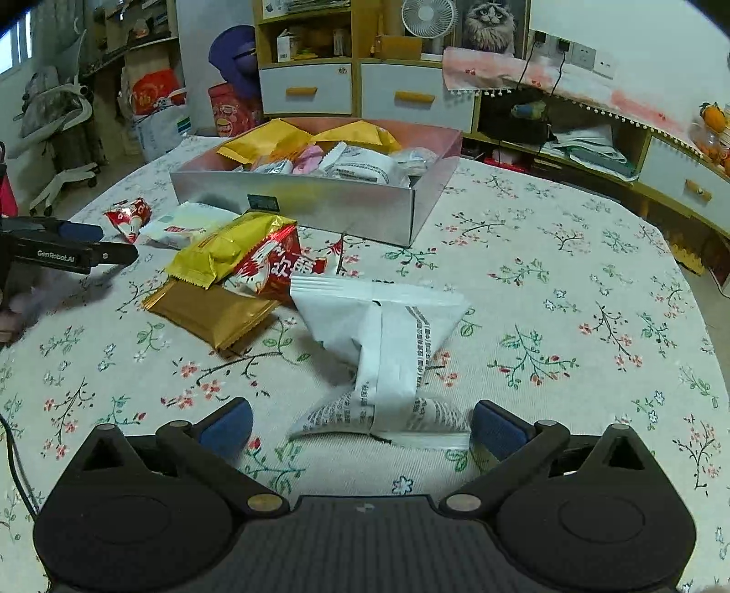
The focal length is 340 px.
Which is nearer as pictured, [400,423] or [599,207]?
[400,423]

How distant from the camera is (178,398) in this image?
0.506 ft

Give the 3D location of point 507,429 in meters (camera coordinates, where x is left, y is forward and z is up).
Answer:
(-0.046, 0.101, -0.035)

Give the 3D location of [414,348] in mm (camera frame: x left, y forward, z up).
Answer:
(-19, 132, -10)

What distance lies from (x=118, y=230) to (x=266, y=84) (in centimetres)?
103.9

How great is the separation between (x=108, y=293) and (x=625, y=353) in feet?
1.27

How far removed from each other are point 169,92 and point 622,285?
1832mm

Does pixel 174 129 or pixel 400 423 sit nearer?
pixel 400 423

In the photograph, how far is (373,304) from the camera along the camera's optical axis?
135 millimetres

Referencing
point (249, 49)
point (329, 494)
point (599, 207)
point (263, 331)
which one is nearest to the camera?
point (329, 494)

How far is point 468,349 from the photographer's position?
179 mm

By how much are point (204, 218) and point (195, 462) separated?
0.25m

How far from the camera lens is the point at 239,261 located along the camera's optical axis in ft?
0.70

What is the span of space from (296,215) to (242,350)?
128 mm

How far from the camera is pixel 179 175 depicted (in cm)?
27.4

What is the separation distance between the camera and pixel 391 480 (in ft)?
0.43

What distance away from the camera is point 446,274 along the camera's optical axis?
0.22 metres

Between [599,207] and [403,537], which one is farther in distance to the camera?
[599,207]

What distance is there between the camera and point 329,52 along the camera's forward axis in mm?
945

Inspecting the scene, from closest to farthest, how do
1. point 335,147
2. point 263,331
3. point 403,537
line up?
point 403,537, point 263,331, point 335,147

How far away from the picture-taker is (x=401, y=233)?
0.23 metres

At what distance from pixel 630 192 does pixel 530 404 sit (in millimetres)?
1086

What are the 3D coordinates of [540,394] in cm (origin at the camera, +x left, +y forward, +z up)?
(-9.1, 15.8, -3.8)
